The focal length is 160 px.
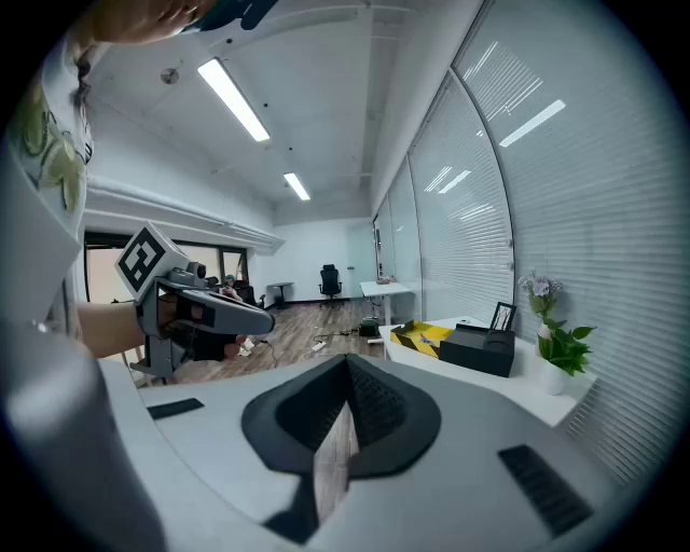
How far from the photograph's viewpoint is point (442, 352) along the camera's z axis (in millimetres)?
517

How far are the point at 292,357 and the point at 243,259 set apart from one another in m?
3.22

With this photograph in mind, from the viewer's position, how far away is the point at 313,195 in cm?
470.6

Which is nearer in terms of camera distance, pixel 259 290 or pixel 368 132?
pixel 368 132

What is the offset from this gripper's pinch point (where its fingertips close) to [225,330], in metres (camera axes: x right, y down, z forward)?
(-0.117, 0.004, 0.032)

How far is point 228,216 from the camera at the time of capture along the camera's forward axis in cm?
279.0

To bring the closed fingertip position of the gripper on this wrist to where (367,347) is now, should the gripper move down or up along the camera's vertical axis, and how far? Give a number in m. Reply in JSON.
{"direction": "down", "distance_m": 0.977}

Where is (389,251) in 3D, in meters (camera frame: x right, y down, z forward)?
(0.821, -0.444, 3.095)

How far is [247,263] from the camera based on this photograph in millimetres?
4080

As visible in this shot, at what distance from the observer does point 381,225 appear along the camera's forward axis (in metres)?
3.69

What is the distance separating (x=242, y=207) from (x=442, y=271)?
4.07 meters

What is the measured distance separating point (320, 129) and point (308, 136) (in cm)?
24.8

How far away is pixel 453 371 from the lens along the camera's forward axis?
0.45 m

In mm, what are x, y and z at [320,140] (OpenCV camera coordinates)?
(-481, -2405, 2423)

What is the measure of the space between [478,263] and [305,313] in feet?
12.60

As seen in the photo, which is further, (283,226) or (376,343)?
(283,226)

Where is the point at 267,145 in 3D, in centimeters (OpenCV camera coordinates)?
(-139.1, -226.7, 223.7)

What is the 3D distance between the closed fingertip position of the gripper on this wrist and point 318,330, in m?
3.02

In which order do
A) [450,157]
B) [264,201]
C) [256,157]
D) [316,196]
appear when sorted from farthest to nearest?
[316,196] > [264,201] > [256,157] > [450,157]

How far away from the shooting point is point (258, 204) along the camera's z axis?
3873 mm

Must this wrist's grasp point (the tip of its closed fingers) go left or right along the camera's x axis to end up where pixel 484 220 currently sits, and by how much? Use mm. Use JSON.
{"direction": "right", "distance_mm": 769}

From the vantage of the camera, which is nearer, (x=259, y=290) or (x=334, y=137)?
(x=334, y=137)

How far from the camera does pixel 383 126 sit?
7.208 ft

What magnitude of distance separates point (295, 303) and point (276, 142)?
4207mm

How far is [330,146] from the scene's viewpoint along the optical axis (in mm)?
2614

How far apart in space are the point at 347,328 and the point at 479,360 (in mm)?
2643

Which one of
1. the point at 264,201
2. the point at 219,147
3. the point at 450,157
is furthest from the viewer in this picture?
the point at 264,201
